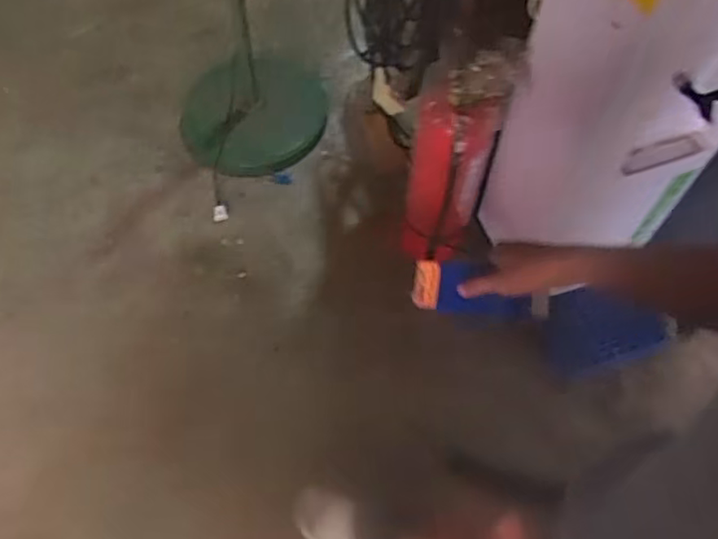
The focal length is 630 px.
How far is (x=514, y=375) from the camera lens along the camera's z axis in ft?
5.137

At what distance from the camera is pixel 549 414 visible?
155.1 centimetres

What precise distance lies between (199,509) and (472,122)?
41.96 inches

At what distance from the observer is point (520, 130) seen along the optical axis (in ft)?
4.223

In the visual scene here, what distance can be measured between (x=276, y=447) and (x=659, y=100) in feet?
3.617

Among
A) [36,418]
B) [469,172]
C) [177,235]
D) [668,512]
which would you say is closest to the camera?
[668,512]

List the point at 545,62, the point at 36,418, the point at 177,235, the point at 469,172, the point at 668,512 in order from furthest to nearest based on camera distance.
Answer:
the point at 177,235, the point at 36,418, the point at 469,172, the point at 545,62, the point at 668,512

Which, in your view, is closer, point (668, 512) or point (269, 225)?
point (668, 512)

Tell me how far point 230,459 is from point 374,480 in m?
0.344

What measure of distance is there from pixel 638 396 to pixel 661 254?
105.8 cm

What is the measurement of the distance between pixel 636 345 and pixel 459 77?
0.804 meters

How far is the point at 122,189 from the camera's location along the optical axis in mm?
1878

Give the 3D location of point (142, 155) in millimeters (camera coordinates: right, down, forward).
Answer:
(-673, -352, 1965)

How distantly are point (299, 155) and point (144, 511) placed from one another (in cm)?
109.9

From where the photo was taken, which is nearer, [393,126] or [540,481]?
[540,481]

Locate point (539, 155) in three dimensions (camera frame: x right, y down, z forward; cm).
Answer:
(37.8, -23.8, 132.7)

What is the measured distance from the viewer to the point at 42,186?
73.77 inches

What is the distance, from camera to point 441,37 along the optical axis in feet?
5.076

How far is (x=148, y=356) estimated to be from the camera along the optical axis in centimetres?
163.6

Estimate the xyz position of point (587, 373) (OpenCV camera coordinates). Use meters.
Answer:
(0.565, 0.257, 1.568)

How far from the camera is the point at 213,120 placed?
191.2 centimetres

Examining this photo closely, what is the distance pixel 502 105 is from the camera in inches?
50.00

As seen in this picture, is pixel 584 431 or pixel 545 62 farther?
pixel 584 431
